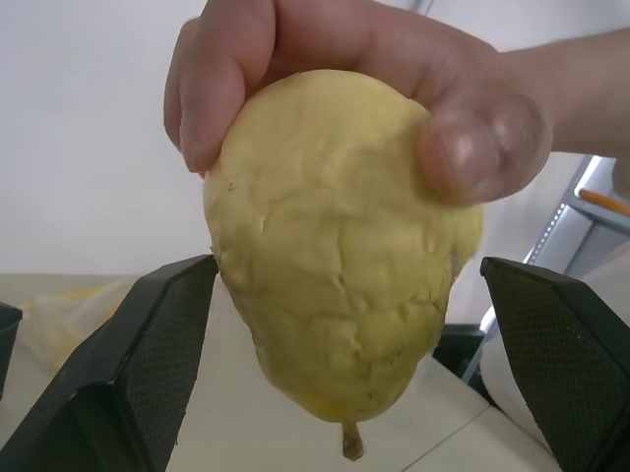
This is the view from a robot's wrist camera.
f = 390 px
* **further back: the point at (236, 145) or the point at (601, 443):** The point at (236, 145).
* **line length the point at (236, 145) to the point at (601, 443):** 8.5 centimeters.
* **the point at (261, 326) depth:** 8.8 centimeters.
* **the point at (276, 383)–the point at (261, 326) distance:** 1.7 centimeters.
